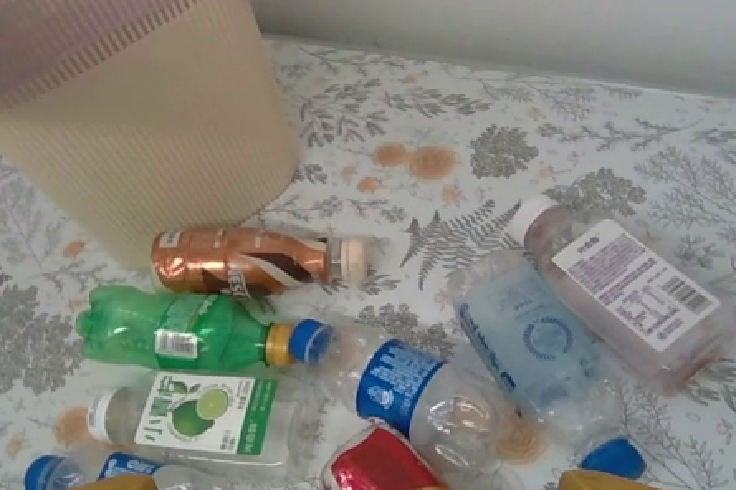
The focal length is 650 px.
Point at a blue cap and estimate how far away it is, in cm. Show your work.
Pixel: (305, 340)
Edges: (300, 360), (319, 321)
Apparent span = √((319 − 300)² + (360 − 321)²) = 43 px
Physical span ≈ 3.0 cm
Distance = focal length × physical span ÷ apparent span = 650 × 3.0 ÷ 43 = 45.3 cm
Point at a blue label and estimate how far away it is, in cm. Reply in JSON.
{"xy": [396, 383], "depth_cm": 39.6}
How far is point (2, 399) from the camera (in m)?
0.53
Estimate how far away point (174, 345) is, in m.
0.46
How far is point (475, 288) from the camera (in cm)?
42.4
